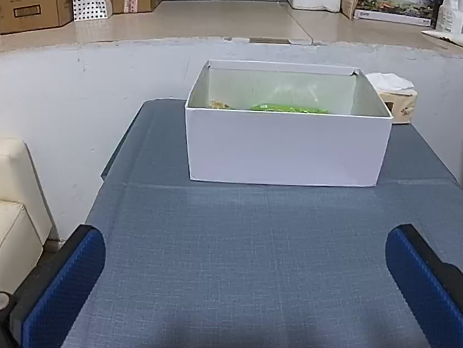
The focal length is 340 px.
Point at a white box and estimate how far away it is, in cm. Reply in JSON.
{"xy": [338, 148], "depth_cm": 46.6}
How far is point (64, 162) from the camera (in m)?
0.851
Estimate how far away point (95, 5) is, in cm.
90.4
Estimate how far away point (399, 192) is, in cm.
49.1
